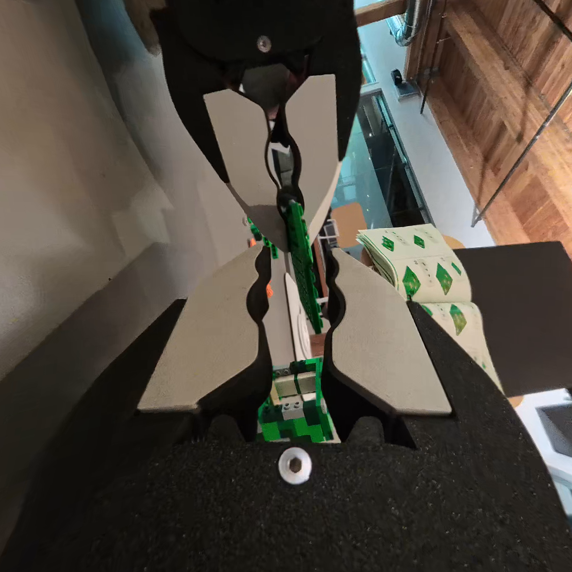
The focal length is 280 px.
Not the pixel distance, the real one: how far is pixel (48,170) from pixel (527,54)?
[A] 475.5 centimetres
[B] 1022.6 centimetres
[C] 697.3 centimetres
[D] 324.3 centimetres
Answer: A
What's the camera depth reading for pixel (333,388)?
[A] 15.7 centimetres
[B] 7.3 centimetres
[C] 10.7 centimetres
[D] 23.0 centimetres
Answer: B
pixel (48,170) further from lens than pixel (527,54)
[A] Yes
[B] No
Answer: B
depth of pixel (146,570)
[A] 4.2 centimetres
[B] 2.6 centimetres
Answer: A
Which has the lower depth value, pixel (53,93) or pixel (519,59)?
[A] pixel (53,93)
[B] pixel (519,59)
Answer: A
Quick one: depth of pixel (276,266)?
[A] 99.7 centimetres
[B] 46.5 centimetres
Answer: B
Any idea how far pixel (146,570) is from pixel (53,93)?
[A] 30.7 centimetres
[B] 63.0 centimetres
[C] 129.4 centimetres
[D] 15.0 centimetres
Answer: D
